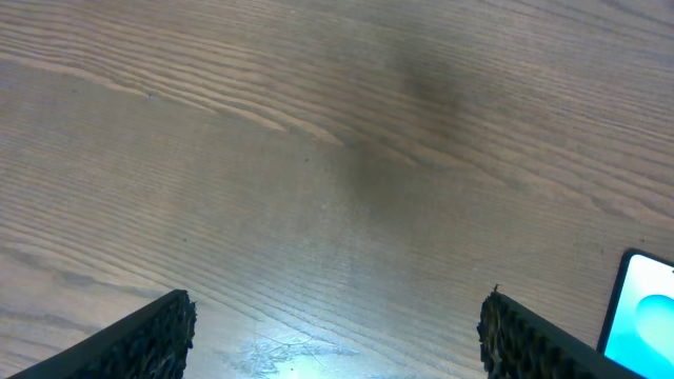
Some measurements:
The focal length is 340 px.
- how far r the fingers from the phone
[A] 1.523 metres [B] 0.154 metres [C] 0.710 metres [D] 0.331 metres
- [D] 0.331 metres
